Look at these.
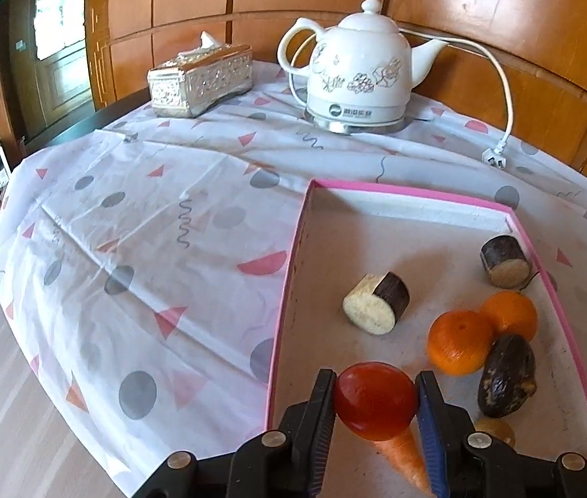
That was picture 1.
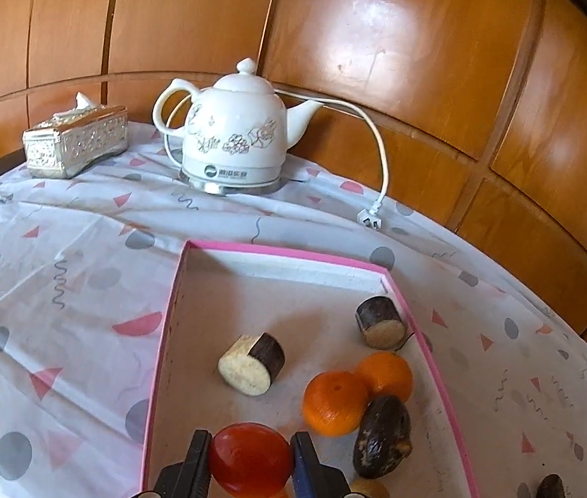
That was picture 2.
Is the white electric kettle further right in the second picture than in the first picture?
No

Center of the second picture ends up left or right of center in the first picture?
Right

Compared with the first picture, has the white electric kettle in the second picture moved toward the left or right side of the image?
Left

